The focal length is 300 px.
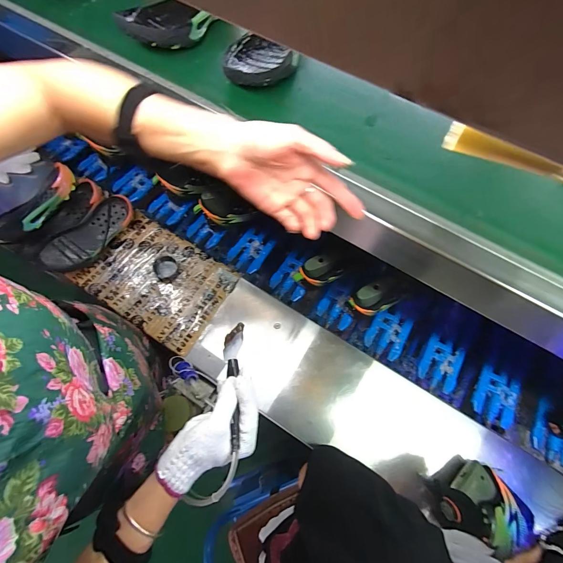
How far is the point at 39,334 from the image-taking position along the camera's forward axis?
0.804 ft

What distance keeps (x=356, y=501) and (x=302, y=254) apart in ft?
1.801

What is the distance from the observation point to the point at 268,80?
45.8 cm

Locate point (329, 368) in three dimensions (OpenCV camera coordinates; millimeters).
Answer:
(109, 199, 680)

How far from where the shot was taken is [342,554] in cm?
39.6

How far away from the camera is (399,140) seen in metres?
0.435

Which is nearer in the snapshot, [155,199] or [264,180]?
[264,180]

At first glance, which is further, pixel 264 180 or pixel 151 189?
pixel 151 189

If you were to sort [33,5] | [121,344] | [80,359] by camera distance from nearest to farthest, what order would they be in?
1. [80,359]
2. [121,344]
3. [33,5]

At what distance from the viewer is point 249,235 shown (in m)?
0.837

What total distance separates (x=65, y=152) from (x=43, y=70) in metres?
0.762

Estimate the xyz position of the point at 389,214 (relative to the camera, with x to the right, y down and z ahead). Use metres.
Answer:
(0.142, -0.088, 0.392)

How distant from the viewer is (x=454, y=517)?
0.541 meters

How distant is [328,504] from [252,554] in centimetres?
40.7

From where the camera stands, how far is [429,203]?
410 mm

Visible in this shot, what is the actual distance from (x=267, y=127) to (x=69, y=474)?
0.333m

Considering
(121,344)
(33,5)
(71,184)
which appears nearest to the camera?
(121,344)

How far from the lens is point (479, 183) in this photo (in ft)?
1.288

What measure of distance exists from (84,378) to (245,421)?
0.196 metres

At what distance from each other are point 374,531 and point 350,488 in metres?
0.065

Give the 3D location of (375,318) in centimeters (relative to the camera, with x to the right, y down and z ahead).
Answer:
(24.1, 9.4, 76.2)

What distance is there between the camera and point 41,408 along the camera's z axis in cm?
21.7

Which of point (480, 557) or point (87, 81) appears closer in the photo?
point (87, 81)
